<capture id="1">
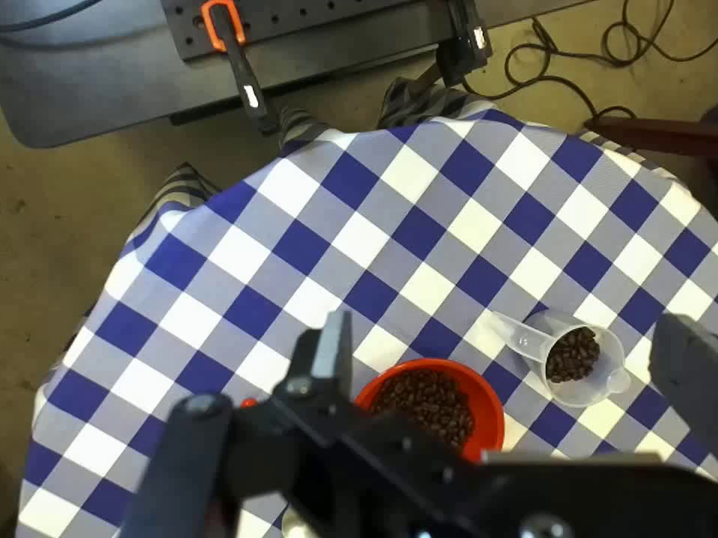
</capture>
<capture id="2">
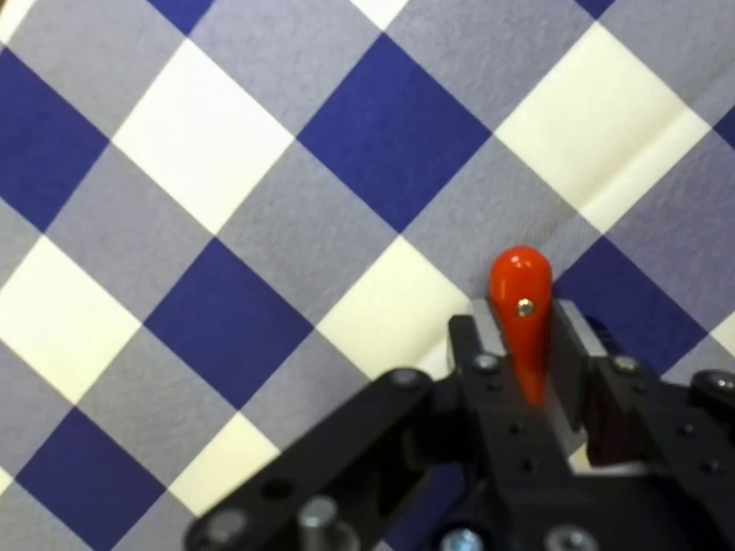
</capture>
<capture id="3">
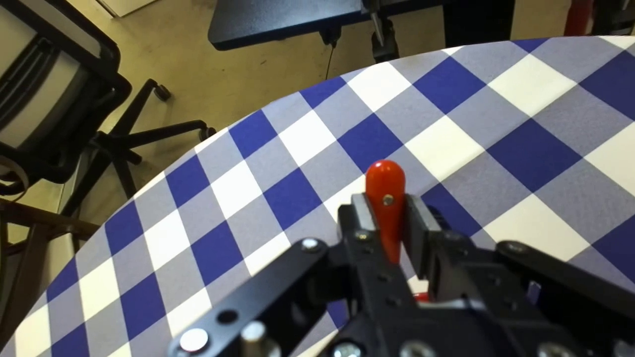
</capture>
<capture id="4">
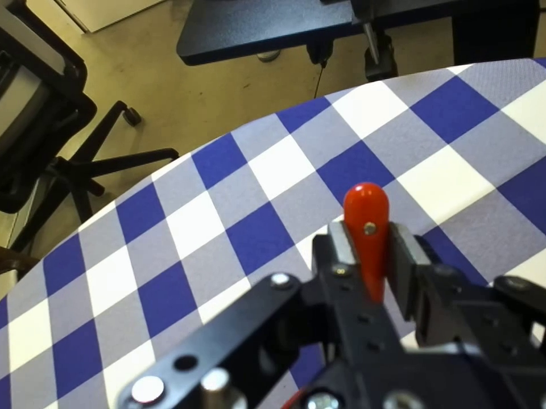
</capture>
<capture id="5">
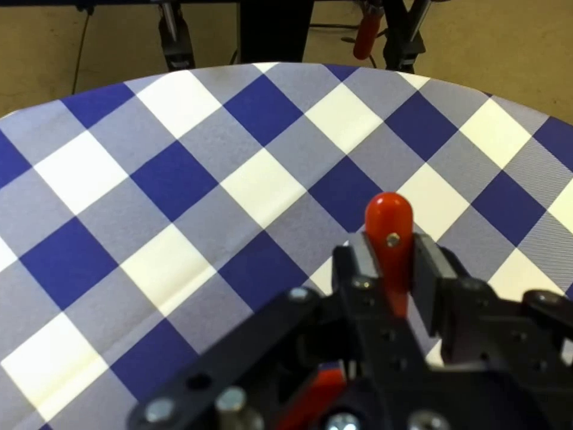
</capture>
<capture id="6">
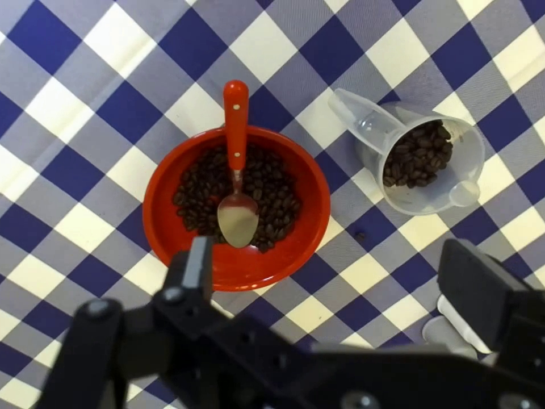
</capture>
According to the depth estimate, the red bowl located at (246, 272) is 16.0 inches from the camera.
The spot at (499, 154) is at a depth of 16.8 inches.
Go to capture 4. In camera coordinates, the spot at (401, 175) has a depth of 10.9 inches.
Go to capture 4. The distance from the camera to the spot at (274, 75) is 54.3 inches.
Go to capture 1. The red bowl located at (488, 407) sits 22.0 inches from the camera.
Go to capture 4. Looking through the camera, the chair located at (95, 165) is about 51.7 inches away.
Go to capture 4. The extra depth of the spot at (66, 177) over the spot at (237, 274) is 39.3 inches.
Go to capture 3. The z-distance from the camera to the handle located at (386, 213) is 6.2 inches.
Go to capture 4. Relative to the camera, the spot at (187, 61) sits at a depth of 17.4 inches.
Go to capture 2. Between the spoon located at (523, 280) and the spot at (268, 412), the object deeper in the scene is the spot at (268, 412).
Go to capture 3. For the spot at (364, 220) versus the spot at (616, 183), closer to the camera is the spot at (364, 220).
